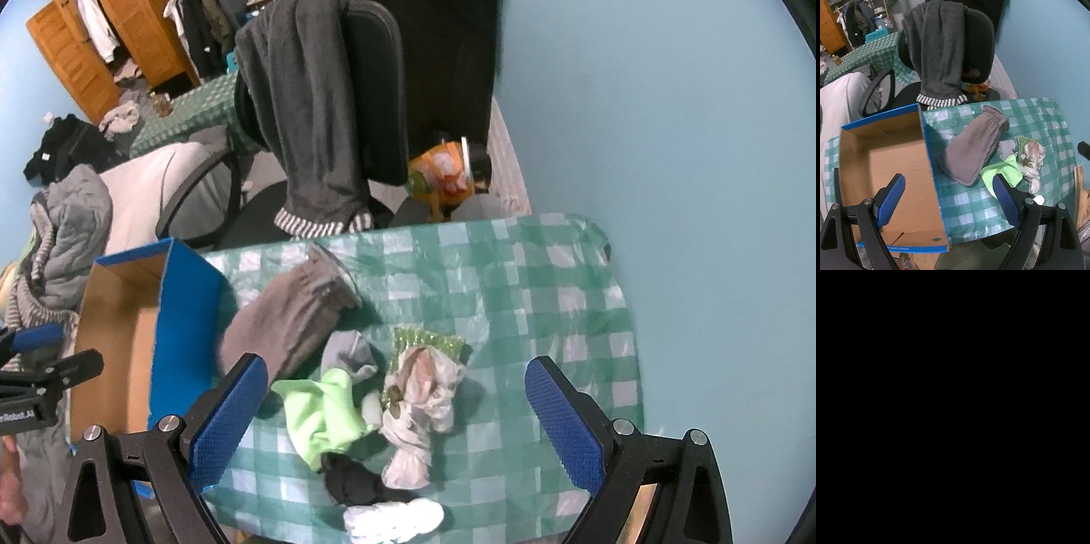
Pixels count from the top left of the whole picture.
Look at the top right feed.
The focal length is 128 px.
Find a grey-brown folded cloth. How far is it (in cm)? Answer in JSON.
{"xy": [974, 149], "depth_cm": 30.3}
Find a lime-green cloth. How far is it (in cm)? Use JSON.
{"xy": [1005, 170], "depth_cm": 29.1}
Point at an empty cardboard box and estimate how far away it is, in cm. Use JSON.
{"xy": [890, 166], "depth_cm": 32.3}
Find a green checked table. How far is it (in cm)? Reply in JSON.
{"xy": [1038, 120], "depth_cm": 35.7}
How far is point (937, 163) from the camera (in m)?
0.33
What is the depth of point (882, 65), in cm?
114.2
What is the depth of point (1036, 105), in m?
0.37
